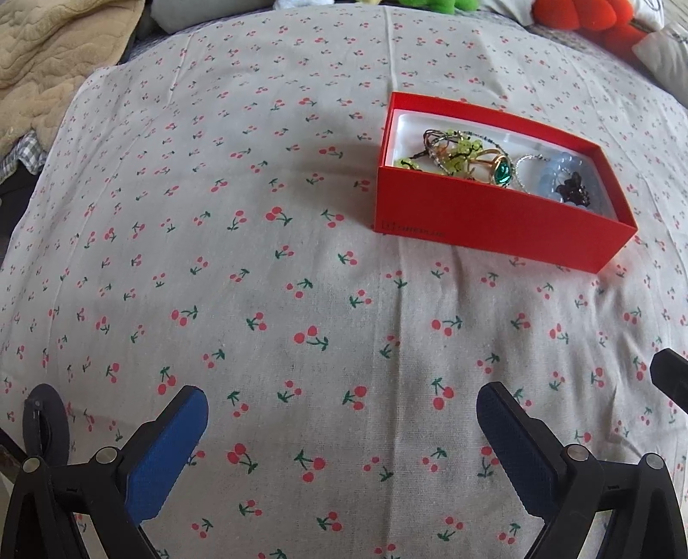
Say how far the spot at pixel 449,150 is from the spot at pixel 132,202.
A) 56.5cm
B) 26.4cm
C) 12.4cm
B
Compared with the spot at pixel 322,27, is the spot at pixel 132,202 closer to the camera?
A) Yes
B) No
A
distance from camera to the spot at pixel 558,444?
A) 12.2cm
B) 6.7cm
B
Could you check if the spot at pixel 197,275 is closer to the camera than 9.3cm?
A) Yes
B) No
B
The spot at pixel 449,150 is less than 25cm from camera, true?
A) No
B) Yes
B
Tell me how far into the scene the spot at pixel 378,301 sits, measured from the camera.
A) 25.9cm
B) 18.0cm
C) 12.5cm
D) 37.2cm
B
